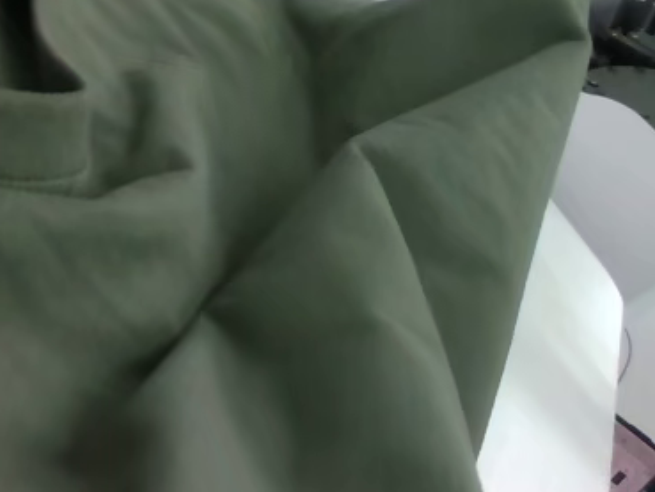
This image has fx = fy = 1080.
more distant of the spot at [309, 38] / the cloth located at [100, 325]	The spot at [309, 38]
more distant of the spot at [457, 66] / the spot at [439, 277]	The spot at [457, 66]
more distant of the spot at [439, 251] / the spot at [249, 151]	The spot at [249, 151]
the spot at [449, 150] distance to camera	37.4 centimetres
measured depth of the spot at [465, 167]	37.1 centimetres
